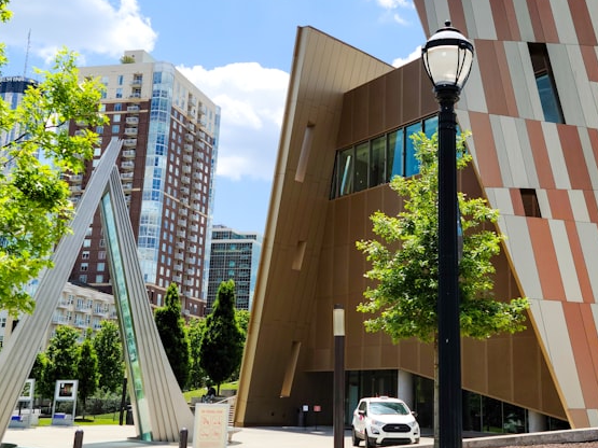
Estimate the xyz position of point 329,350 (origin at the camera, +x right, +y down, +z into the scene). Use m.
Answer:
(1.42, 5.79, 36.06)

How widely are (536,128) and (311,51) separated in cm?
1294

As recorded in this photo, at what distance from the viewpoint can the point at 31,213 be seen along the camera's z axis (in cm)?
898

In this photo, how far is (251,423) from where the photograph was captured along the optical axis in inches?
1423

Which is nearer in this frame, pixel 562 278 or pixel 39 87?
pixel 39 87

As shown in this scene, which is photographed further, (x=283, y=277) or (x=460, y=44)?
(x=283, y=277)

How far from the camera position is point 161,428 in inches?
1027

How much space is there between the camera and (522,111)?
86.6 ft

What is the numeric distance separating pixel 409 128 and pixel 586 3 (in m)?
8.76

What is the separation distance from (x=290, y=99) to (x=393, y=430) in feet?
56.0

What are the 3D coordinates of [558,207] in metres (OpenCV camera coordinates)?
(8.52, -0.54, 24.96)

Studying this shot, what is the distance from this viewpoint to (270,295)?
3575cm

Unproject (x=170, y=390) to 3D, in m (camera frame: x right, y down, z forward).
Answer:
(-4.09, 5.31, 25.54)

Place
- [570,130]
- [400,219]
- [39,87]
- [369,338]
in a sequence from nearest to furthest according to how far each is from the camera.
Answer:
[39,87], [400,219], [570,130], [369,338]

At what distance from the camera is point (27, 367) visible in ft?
70.4

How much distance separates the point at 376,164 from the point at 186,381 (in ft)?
104

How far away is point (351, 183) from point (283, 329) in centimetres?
747

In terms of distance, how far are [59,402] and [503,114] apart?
4010 cm

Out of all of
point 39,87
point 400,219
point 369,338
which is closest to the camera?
point 39,87

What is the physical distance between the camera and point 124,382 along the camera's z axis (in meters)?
57.6

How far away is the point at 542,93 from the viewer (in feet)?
89.4

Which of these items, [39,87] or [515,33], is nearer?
[39,87]

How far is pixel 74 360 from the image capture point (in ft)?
191
